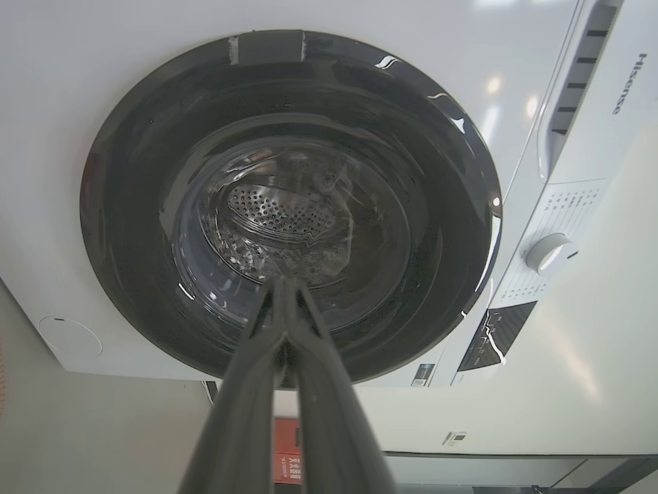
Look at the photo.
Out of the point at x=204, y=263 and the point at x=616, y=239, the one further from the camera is the point at x=616, y=239.
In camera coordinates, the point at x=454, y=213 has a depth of 37.6 centimeters.
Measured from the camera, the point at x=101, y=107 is 31.0 centimeters away.
